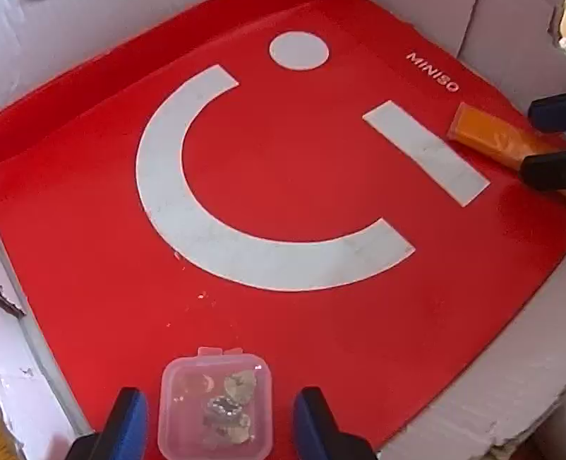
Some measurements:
1. What's farther from the viewpoint: the spot at pixel [26, 276] or the spot at pixel [195, 132]?
spot at pixel [195, 132]
2. Could you estimate how far the spot at pixel [227, 381] is from the camera? Use metres.
0.122
3. The spot at pixel [509, 193] — depth? Use metres.
0.178
4. How far off is the spot at pixel [533, 160] from whoever took this picture? Use metres.
0.169
5. Verify: the spot at pixel [65, 63] has smaller depth from the camera than the spot at pixel [74, 409]. Answer yes or no.
No.
